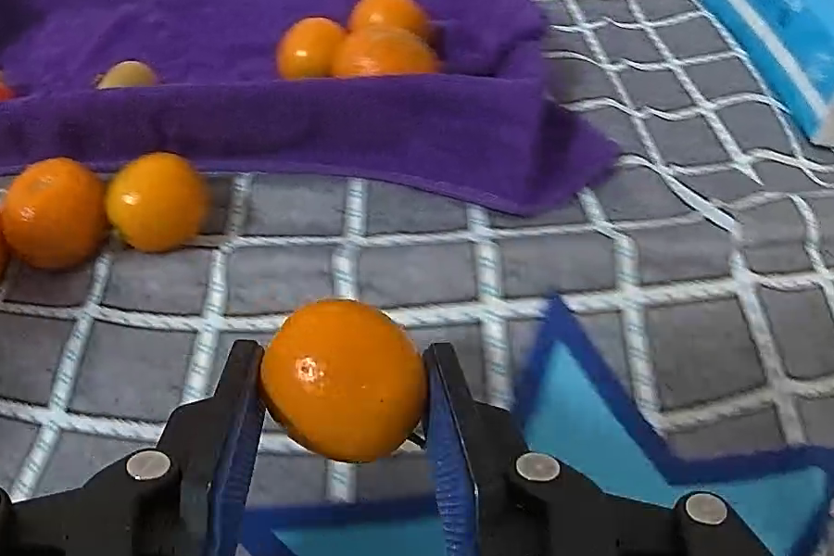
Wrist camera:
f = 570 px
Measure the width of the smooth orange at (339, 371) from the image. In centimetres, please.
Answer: approximately 3.2 cm
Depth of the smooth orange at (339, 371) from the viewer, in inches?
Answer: approximately 4.0 in
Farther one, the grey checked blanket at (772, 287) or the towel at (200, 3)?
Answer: the towel
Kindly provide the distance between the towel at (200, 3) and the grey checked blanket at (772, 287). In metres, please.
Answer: approximately 0.324 m
